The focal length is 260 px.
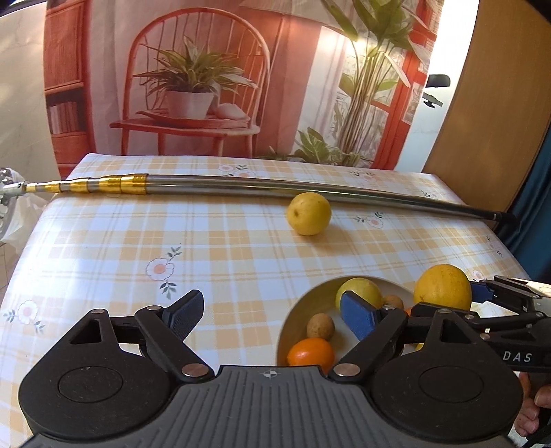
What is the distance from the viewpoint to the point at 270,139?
0.762 metres

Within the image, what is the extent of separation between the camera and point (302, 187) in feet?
1.259

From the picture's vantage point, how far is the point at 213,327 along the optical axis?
222 millimetres

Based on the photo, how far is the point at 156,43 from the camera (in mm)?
500

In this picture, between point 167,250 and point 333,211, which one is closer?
point 167,250

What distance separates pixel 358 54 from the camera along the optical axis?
578 mm

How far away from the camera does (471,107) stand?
49.5cm

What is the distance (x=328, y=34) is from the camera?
1.765 feet

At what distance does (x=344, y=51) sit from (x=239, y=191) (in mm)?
558

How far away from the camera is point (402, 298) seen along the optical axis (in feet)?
0.848

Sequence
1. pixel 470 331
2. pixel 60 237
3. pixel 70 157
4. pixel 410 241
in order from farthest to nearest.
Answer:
pixel 70 157 → pixel 410 241 → pixel 60 237 → pixel 470 331

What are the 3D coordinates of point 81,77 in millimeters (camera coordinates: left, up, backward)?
(556, 459, -500)

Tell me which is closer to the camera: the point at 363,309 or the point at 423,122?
the point at 363,309

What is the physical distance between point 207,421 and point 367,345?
52 mm

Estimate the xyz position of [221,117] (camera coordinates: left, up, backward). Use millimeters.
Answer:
(143, 337, -689)

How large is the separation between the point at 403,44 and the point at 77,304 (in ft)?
3.087

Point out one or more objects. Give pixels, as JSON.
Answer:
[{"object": "wooden panel", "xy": [499, 86]}]

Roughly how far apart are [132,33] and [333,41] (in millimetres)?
552
